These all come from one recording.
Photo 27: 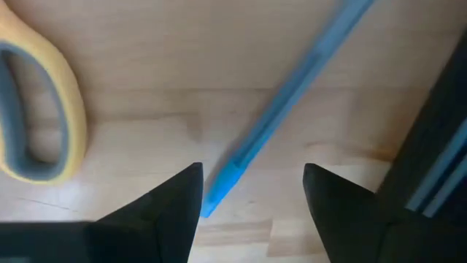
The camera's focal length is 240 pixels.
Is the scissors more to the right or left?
Left.
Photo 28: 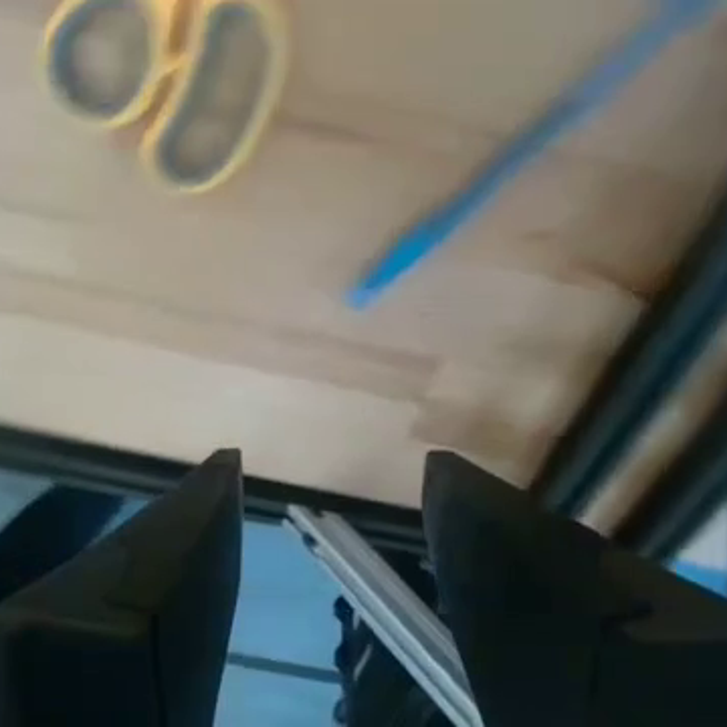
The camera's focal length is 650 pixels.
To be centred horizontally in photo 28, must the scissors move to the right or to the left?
Right.
